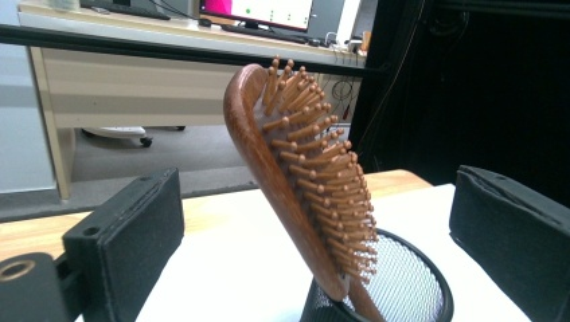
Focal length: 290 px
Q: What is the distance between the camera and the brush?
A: About 10.6 cm.
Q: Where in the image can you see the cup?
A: 403,287
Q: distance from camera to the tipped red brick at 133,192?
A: This photo doesn't show any tipped red brick.
